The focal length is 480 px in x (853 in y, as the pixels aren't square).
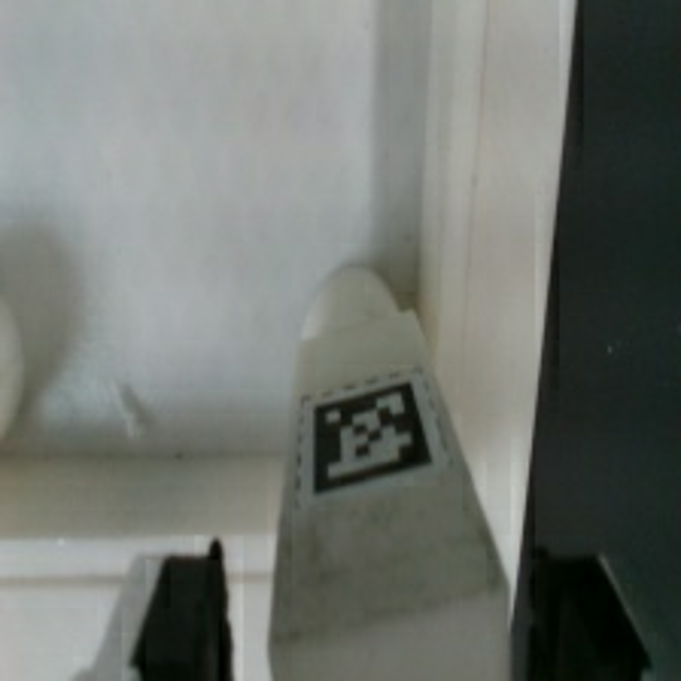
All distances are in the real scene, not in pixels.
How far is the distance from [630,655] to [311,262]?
0.318ft

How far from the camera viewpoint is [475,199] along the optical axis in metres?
0.115

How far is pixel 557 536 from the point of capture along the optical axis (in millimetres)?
168

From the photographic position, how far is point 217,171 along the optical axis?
0.136 metres

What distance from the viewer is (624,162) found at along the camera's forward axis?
0.475 ft

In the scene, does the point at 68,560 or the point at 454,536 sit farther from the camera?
the point at 68,560

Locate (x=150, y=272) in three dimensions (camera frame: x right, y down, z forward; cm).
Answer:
(-5.7, -1.0, 14.0)

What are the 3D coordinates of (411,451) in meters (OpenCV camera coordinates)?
(0.011, 0.011, 0.081)

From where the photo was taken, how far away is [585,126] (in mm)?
142

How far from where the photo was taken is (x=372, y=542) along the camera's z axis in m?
0.068

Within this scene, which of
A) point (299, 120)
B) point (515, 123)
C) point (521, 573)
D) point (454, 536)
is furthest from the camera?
point (521, 573)

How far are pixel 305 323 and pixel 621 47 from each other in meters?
0.102

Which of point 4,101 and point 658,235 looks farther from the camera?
point 658,235

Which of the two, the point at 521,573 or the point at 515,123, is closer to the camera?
the point at 515,123

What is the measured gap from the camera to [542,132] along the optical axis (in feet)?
0.371

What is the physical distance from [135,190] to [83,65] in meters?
0.022

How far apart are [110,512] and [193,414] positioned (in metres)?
0.027

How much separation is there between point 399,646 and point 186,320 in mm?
103

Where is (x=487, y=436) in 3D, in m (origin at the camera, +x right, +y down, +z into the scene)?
(0.038, 0.015, 0.127)

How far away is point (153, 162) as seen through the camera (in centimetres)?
13.5

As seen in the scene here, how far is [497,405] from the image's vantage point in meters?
0.126

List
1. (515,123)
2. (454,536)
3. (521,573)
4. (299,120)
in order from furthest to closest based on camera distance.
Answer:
(521,573) → (299,120) → (515,123) → (454,536)

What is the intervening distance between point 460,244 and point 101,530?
0.104 metres
